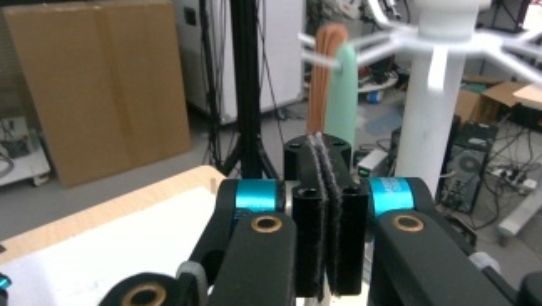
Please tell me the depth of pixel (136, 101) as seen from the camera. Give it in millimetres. 1958 mm
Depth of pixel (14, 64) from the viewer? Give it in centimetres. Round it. 220 cm
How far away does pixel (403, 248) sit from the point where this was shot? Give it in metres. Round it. 0.06 m
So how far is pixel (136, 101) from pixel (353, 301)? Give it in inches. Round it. 68 in
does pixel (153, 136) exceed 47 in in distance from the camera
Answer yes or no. Yes
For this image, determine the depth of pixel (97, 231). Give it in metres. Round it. 0.67 m
